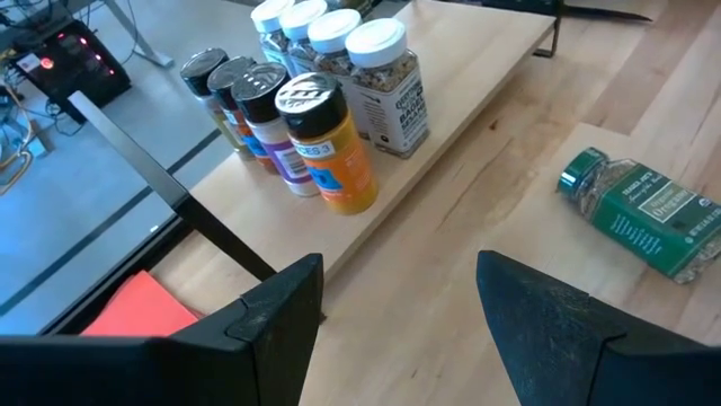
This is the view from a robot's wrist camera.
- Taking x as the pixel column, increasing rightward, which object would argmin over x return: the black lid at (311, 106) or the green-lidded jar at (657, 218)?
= the black lid
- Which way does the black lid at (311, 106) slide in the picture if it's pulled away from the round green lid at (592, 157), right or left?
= left
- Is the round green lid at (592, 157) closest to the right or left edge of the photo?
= right
